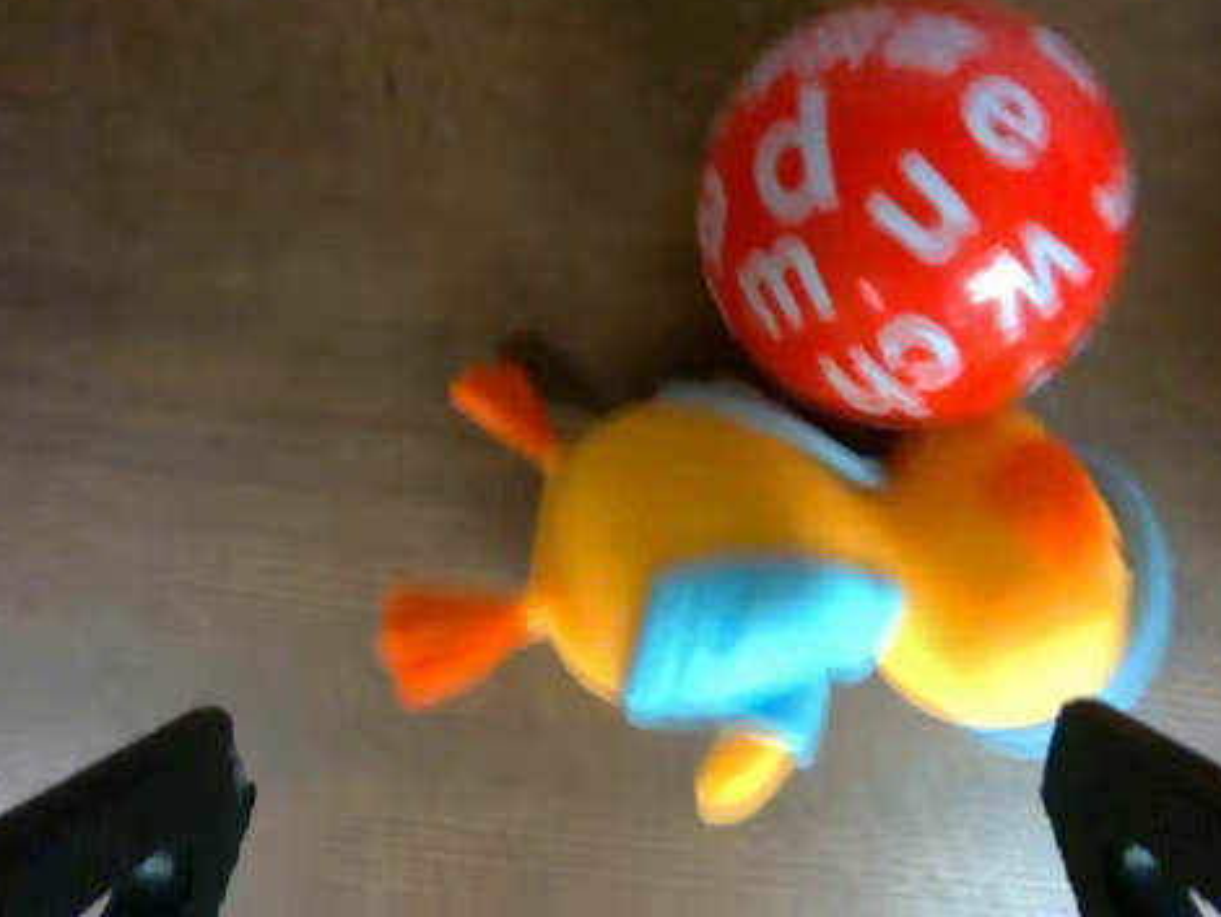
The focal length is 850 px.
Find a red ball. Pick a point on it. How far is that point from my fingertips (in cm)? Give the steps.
Where the fingertips would meet: at (645, 749), depth ≈ 9.5 cm
Red ball: at (915, 193), depth ≈ 10.4 cm
Ahead = object depth − fingertip depth = 10.4 − 9.5 = 0.9 cm
Right of the fingertips ≈ 3.3 cm
Down from the fingertips ≈ -6.5 cm
Straight-line distance = √(ahead² + right² + down²) = √(0.9² + 3.3² + (-6.5)²) = 7.3 cm
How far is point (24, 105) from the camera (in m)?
0.15
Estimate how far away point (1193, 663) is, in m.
0.18
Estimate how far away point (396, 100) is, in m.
0.16
